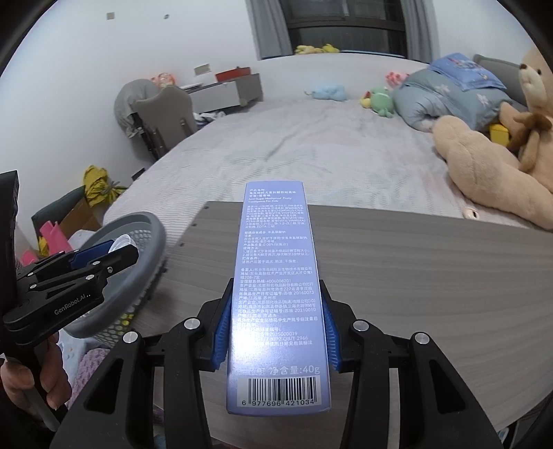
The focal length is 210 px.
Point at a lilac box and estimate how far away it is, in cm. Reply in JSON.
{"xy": [277, 373], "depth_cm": 7.2}
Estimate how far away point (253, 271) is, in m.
0.106
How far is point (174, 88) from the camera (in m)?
0.948
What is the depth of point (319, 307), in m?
0.093
